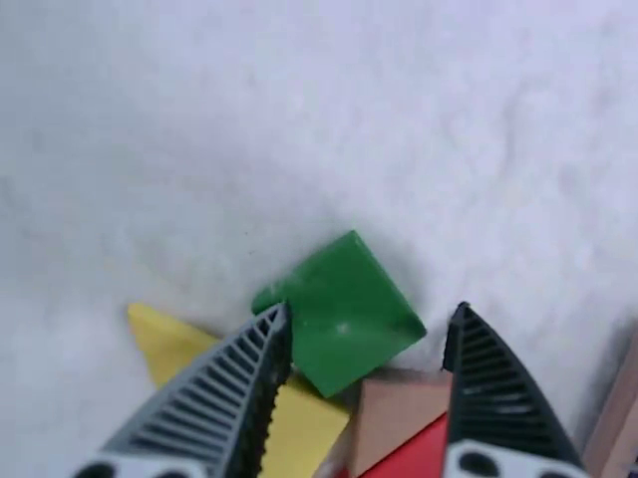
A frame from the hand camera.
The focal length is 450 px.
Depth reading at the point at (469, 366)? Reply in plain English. Around 9.9 cm.
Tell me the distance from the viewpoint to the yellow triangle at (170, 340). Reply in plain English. Its depth is about 12.5 cm.
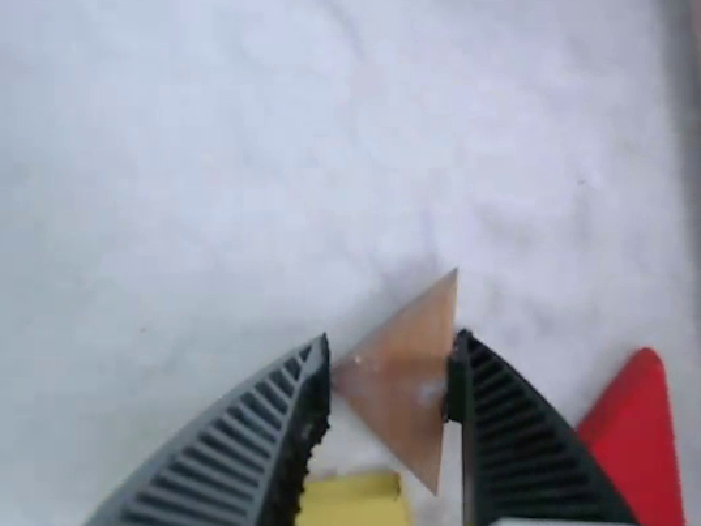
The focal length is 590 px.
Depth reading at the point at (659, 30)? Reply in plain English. Around 10.6 cm.
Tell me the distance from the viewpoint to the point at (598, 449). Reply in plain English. Its depth is about 11.9 cm.
